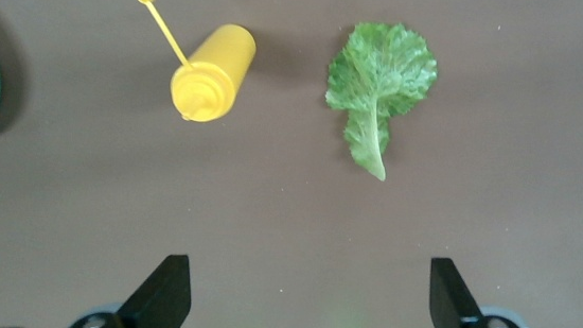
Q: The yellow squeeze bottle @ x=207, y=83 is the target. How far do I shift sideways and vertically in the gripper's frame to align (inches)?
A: Left by 3.3 inches, up by 2.7 inches
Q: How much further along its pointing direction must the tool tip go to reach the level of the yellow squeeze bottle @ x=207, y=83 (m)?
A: Around 0.144 metres
